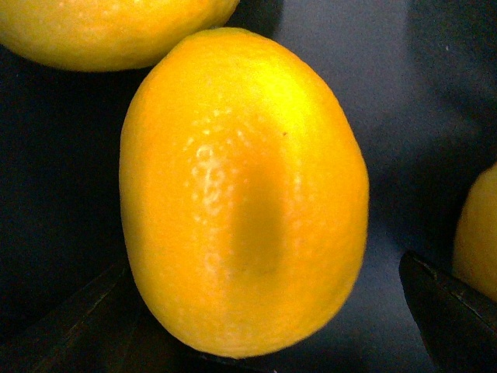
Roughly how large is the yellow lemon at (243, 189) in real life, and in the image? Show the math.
Physical size: about 7.5 cm
Edge pixels: (232, 29), (256, 354)
Apparent size = sqrt((256 - 232)^2 + (354 - 29)^2) = 326 px
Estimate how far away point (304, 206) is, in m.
0.061
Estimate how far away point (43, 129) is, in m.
0.123
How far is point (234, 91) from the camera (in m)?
0.061
